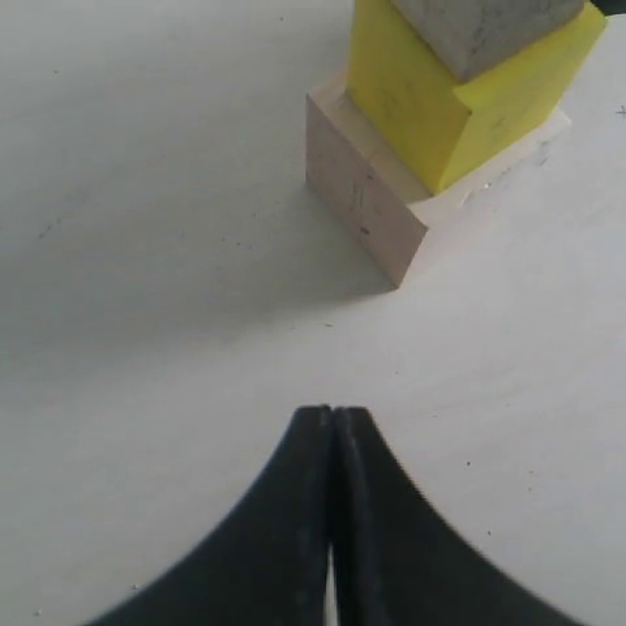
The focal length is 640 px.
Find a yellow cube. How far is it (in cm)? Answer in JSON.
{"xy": [445, 127], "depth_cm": 21.5}
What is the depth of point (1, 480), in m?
0.286
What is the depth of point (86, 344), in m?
0.308
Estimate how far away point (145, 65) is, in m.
0.360
